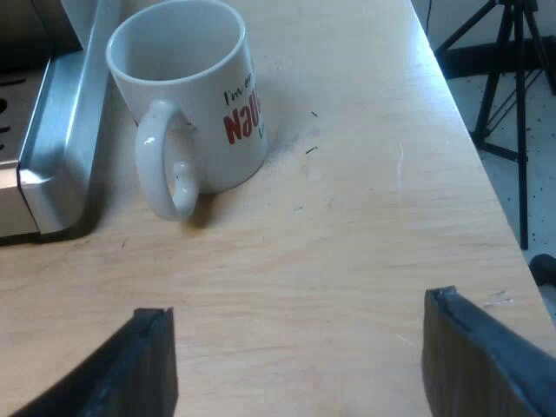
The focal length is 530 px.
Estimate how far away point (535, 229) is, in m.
1.26
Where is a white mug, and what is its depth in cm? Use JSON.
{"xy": [178, 56], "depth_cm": 35.6}
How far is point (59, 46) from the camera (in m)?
0.38
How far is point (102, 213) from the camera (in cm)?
35.8
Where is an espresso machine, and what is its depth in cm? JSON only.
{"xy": [53, 39], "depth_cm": 38.0}
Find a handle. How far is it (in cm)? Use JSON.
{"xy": [176, 208], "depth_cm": 31.8}
